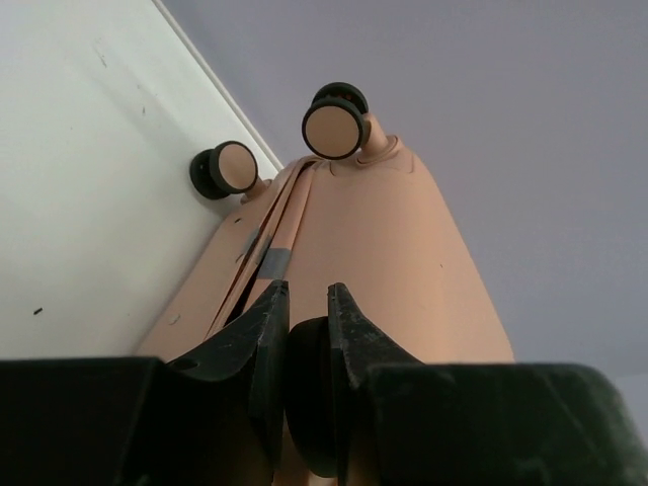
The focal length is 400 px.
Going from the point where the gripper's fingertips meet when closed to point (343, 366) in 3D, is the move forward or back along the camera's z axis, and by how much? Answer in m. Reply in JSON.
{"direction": "back", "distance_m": 0.077}

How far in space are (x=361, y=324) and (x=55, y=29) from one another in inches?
15.19

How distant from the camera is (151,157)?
0.38 meters

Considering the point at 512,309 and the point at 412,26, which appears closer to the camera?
the point at 412,26

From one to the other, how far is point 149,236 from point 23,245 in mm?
100

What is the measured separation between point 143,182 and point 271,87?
25.0 cm

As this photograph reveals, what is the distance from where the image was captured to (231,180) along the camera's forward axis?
40.3 centimetres

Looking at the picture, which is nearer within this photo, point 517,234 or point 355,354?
point 355,354

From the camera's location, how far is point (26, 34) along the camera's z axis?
30.2 centimetres

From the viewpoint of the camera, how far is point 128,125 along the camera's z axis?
0.36 metres

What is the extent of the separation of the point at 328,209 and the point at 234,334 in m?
0.20

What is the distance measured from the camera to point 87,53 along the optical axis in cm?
34.9

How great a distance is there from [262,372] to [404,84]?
0.50m

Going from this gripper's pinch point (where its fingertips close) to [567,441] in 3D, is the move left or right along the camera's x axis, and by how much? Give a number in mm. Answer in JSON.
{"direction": "right", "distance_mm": 23}

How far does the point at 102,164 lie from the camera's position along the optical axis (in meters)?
0.33

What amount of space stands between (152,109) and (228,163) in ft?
0.31

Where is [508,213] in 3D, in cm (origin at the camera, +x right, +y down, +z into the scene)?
(28.6, -5.5, 61.5)

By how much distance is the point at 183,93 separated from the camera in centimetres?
45.3

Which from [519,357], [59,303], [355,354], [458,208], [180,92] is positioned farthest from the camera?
[519,357]

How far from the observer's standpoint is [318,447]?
0.383 feet

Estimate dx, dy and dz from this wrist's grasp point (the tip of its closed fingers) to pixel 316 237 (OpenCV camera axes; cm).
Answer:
(-0.1, -2.3, 11.5)

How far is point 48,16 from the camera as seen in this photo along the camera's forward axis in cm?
32.5

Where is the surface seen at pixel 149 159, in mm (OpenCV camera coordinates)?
(-170, -84, 372)

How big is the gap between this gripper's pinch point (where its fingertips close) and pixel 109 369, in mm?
118

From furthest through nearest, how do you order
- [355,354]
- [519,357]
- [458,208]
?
[519,357] > [458,208] > [355,354]

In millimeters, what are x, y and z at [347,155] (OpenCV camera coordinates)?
(16, -73, 310)

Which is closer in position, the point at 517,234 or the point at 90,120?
the point at 90,120
